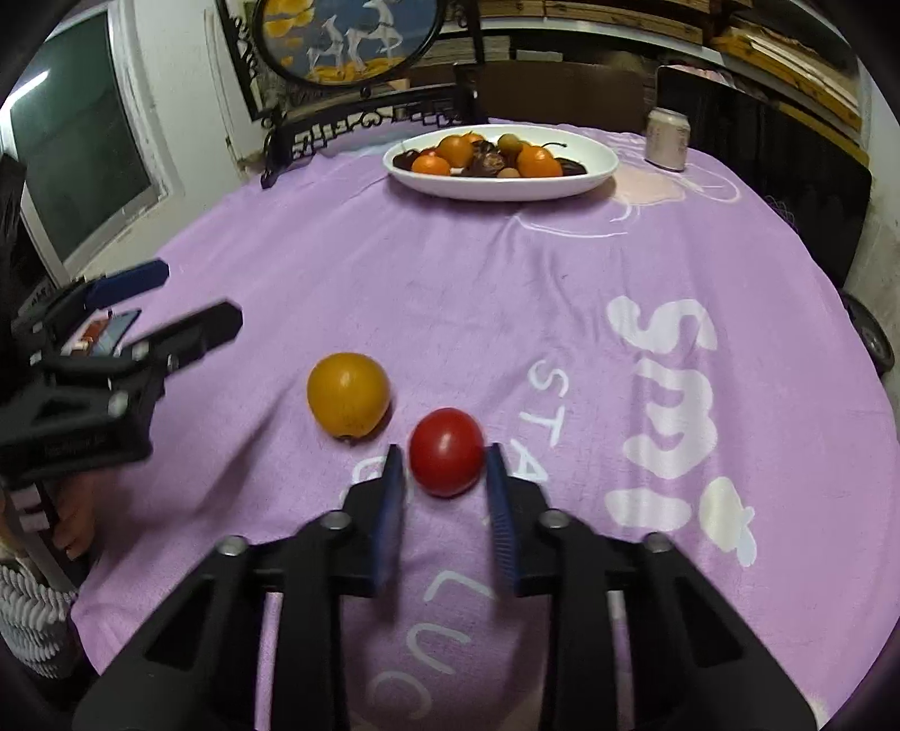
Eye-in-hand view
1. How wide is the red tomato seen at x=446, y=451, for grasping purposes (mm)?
Approximately 28 millimeters.
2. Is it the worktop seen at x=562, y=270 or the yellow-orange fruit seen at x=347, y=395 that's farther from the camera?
The worktop.
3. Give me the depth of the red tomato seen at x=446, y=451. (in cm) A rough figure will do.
Approximately 12 centimeters.
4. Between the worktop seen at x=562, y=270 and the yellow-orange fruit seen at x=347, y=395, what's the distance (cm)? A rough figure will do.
Approximately 16 centimeters.
